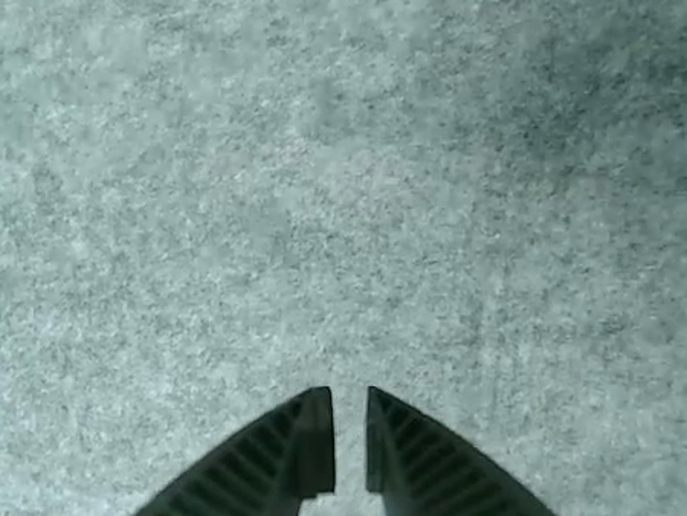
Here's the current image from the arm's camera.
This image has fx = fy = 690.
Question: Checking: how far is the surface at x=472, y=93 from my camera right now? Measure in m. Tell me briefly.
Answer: Measured from the camera, the surface at x=472, y=93 is 0.214 m away.

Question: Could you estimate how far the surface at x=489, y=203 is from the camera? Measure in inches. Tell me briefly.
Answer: The surface at x=489, y=203 lies at roughly 8.6 in from the camera.

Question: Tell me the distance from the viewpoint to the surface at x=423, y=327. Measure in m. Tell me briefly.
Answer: Measured from the camera, the surface at x=423, y=327 is 0.227 m away.

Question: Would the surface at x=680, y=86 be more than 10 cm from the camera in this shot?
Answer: yes

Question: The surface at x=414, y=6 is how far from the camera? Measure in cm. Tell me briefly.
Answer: From the viewpoint of this photo, the surface at x=414, y=6 is 21.4 cm away.

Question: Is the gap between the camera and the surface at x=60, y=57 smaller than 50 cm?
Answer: yes

